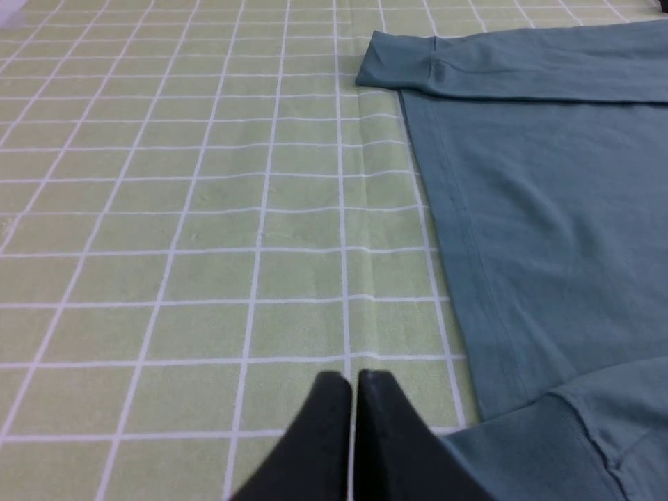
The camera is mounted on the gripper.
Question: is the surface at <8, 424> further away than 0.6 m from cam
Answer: no

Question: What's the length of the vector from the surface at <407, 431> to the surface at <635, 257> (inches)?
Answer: around 11.6 in

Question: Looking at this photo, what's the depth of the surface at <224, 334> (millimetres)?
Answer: around 301 mm

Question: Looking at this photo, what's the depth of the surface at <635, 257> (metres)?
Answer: around 0.341 m

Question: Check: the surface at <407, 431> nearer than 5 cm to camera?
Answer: no

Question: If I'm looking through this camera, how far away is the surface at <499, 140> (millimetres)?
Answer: around 437 mm

